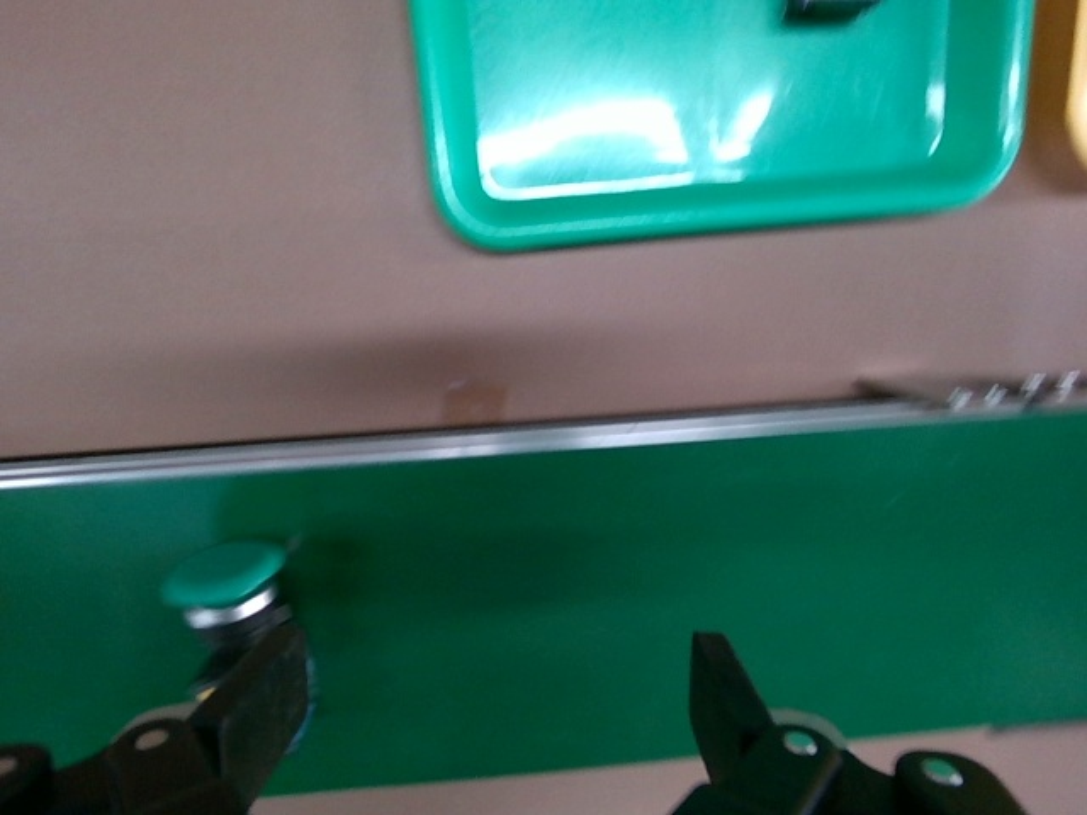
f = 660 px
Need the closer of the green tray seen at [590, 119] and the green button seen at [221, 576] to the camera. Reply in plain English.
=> Between the green button seen at [221, 576] and the green tray seen at [590, 119], the nearer to the camera turns out to be the green button.
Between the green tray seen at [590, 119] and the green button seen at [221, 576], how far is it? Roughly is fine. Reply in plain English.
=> The segment joining the green button seen at [221, 576] and the green tray seen at [590, 119] has a length of 9 inches.
